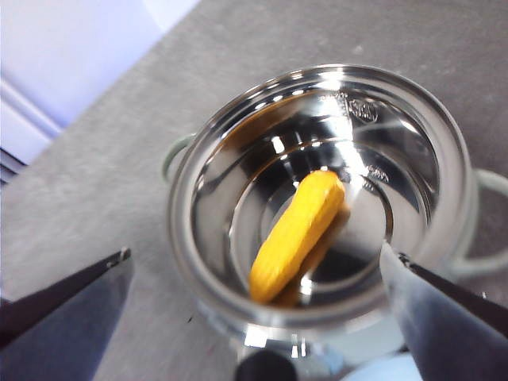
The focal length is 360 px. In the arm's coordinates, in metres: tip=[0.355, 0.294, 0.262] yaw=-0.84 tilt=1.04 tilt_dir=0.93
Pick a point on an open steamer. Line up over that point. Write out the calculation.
Open steamer: pixel (444, 158)
Where the gripper would land: (313, 335)
Gap right in the picture ≈ 0.103 m
Gap up in the picture ≈ 0.110 m
Picture right, in the arm's axes = (cos(yaw), sin(yaw)) = (cos(-0.84), sin(-0.84)) = (0.667, -0.745)
Picture up, in the arm's axes = (-sin(yaw), cos(yaw)) = (0.745, 0.667)
Move = gap right * picture right + gap up * picture up = 0.103 * (0.667, -0.745) + 0.110 * (0.745, 0.667) = (0.151, -0.003) m
Target = tip + move = (0.355, 0.294) + (0.151, -0.003) = (0.506, 0.291) m
Length of the move = sqrt(0.151^2 + (-0.003)^2) = 0.151 m
Already lined up (within 0.02 m)? 0.151 >= 0.02, so no
